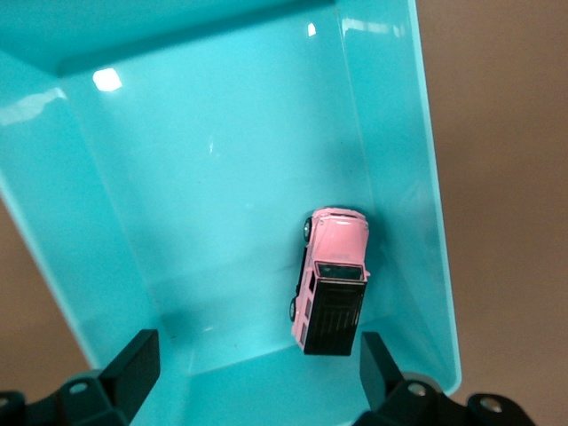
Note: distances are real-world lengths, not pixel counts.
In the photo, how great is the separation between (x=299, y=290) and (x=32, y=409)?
24.7 cm

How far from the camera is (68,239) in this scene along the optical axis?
8.51 inches

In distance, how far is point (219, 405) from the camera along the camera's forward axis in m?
0.313

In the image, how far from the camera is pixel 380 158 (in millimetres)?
292

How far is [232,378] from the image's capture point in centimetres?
33.9

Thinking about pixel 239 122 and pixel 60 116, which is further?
pixel 239 122

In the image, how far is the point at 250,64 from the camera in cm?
28.2

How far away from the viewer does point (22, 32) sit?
191mm

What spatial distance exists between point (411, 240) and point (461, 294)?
0.152 meters

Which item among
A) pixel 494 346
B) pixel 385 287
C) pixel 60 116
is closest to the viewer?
pixel 60 116

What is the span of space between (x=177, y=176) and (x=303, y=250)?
13.5cm

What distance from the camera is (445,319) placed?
0.260m

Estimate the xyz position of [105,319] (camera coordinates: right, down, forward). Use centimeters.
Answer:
(-12.3, 7.1, 23.2)

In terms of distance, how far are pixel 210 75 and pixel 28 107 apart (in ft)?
0.423

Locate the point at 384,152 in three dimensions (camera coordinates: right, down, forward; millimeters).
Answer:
(81, -51, 283)

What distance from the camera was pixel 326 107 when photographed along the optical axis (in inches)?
11.83

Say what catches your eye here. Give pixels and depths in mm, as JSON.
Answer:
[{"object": "jeep", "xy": [333, 280], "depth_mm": 296}]

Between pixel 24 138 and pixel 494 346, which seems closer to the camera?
pixel 24 138
